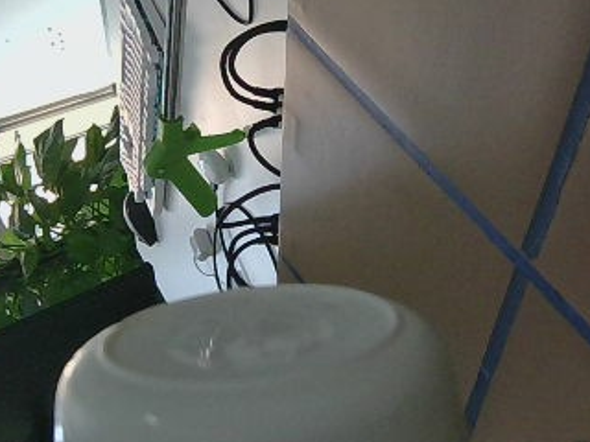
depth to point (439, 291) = 52.3 cm
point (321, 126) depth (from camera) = 58.5 cm
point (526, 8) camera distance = 36.8 cm
